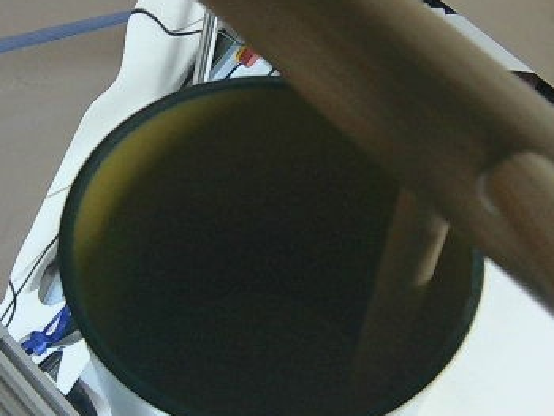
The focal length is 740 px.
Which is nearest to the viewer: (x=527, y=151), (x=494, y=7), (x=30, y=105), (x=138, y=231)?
(x=527, y=151)

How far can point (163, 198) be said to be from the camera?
0.174 m

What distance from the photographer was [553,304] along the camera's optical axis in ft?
0.337

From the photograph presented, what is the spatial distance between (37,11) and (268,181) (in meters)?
0.279

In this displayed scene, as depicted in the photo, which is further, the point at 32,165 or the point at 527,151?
the point at 32,165

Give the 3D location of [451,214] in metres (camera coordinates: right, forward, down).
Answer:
(0.027, 0.119, 0.001)

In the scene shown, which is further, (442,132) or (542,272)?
(442,132)

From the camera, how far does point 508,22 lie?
3.129 feet

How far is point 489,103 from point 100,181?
7.9cm

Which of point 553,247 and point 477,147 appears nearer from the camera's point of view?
point 553,247

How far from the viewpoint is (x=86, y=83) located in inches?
19.91

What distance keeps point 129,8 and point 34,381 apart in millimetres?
382

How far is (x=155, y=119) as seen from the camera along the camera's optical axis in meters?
0.156

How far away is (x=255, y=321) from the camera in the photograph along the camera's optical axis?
21.0 cm

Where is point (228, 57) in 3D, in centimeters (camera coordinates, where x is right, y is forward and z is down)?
(-6.1, 92.9, -19.2)

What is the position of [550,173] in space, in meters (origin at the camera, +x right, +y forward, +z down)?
(0.036, 0.102, -0.005)

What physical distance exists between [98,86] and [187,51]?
37.9 centimetres

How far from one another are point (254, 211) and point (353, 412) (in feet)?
0.230

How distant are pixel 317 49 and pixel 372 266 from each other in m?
0.082

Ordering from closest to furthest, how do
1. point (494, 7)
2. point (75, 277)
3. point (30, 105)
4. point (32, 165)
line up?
point (75, 277) → point (30, 105) → point (32, 165) → point (494, 7)

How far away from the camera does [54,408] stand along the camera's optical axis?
68.0 cm

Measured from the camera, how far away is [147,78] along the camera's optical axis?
0.853 metres

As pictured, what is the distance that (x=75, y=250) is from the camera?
0.464ft
